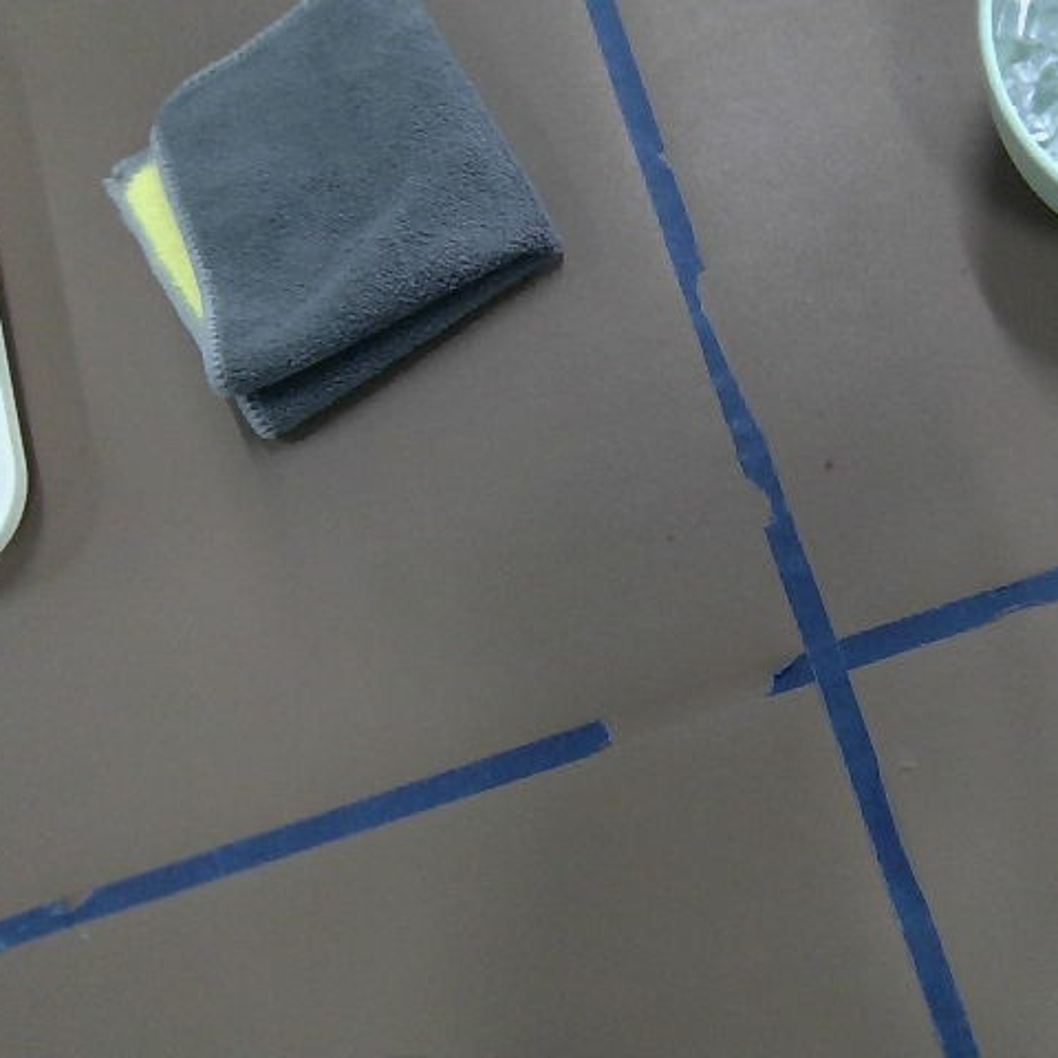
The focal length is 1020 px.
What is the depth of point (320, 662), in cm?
34.0
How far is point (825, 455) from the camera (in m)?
0.32
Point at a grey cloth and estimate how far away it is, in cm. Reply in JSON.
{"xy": [355, 203], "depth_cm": 34.1}
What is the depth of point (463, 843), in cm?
32.5
